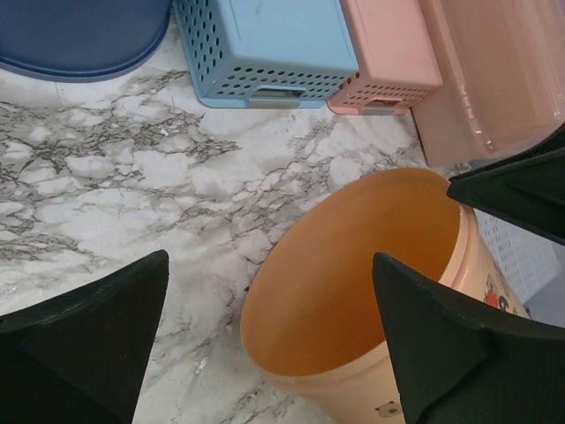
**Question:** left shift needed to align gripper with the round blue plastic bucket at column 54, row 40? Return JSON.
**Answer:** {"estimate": true}

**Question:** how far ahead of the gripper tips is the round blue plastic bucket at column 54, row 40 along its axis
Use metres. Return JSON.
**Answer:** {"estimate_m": 0.219}

